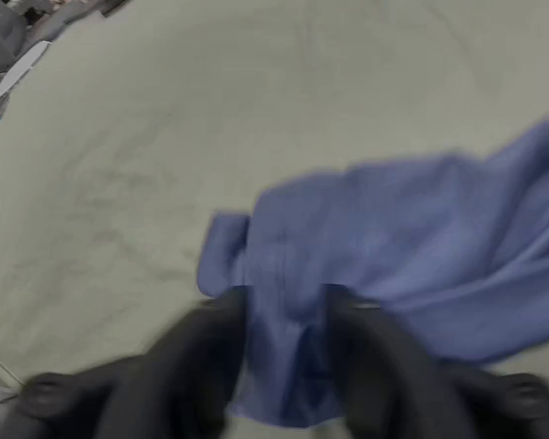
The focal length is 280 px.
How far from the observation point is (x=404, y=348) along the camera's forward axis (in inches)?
2.67

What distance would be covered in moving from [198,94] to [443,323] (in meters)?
0.239

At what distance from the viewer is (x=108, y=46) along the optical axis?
33.6 cm

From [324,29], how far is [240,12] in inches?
4.90

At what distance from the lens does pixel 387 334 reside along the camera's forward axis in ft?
0.246

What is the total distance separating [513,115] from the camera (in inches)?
5.64

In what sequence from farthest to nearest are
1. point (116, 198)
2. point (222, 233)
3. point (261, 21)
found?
point (261, 21), point (116, 198), point (222, 233)

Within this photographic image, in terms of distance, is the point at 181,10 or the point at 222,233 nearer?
the point at 222,233

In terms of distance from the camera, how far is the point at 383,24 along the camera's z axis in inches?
8.11

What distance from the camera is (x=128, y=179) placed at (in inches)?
7.86

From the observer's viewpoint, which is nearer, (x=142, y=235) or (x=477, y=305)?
(x=477, y=305)

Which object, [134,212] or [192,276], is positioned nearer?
[192,276]

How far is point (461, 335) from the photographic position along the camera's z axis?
0.312 feet

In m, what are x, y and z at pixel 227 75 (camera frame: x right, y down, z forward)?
(-0.044, -0.126, 0.221)

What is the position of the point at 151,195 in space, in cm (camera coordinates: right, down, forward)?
(-8.8, -1.5, 18.7)

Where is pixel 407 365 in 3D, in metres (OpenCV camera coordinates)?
(0.033, 0.039, 0.062)

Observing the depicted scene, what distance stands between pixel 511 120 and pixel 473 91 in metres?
0.037

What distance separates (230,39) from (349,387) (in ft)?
0.997

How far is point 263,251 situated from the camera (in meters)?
0.133

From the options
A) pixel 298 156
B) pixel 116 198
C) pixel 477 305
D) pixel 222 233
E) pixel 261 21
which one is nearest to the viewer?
pixel 477 305

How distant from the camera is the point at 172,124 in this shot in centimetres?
21.2

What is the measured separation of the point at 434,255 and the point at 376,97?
0.123m

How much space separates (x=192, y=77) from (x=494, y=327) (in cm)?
28.9
